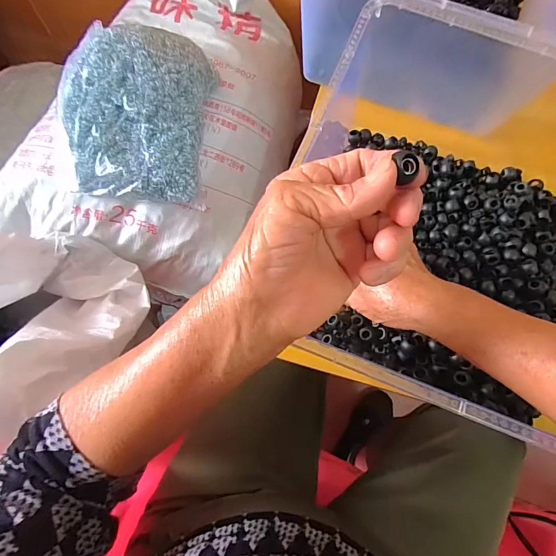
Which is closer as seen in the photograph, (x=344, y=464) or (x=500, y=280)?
(x=500, y=280)

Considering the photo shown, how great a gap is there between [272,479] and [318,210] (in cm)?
35.7

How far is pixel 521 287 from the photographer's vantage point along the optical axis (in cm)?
34.9

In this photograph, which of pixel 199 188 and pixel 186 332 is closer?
pixel 186 332

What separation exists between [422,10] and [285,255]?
0.908ft

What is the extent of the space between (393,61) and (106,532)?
1.717 ft

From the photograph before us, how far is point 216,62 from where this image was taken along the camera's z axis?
547mm

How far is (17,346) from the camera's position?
1.027 feet

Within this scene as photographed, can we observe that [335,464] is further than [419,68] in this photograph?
Yes

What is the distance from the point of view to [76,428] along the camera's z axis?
0.724ft

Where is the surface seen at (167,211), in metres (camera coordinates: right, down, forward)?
(-0.145, -0.087, 0.470)

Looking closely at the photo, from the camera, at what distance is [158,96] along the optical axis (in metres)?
0.433

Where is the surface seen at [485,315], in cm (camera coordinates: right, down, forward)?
(13.3, 2.4, 22.9)

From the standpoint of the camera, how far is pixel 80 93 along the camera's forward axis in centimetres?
42.9

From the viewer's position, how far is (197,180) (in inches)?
17.52

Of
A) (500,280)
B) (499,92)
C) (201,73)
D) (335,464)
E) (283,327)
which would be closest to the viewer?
(283,327)

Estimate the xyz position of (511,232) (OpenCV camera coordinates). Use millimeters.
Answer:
(233, -46, 357)

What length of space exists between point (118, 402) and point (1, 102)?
822 millimetres

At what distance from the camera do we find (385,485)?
1.366ft

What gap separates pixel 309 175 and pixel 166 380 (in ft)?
0.448

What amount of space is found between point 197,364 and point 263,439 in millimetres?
277

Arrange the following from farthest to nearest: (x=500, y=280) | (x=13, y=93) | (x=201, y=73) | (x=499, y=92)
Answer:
(x=13, y=93), (x=201, y=73), (x=499, y=92), (x=500, y=280)

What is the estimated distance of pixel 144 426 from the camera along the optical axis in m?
0.211
